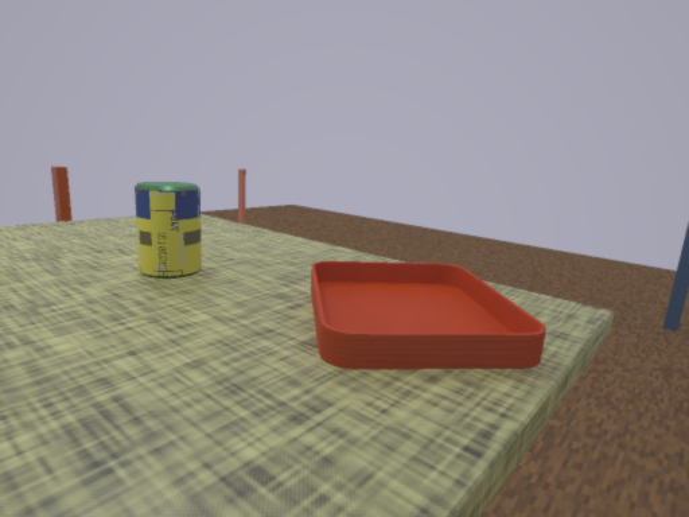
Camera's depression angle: 14°
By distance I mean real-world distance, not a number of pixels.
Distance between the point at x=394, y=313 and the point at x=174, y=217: 277mm
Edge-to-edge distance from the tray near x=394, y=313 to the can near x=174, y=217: 147mm
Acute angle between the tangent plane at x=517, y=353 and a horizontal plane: 90°
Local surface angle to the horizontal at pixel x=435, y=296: 0°
